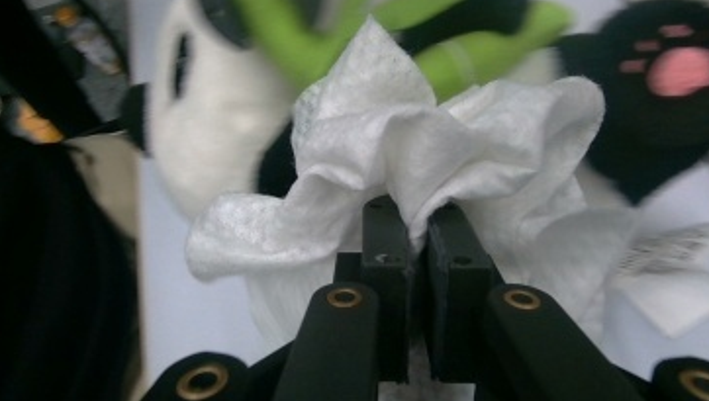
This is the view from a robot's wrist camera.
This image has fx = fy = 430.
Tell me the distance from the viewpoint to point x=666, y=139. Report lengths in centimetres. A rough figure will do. Somewhere near 11 centimetres.
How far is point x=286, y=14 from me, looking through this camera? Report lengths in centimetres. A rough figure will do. Maybe 12 centimetres.
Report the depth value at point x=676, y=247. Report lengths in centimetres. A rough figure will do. It's about 20 centimetres away.
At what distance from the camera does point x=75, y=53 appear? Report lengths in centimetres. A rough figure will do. 117 centimetres.
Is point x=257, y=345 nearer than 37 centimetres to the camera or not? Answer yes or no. yes
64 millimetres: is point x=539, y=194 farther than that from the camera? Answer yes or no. yes
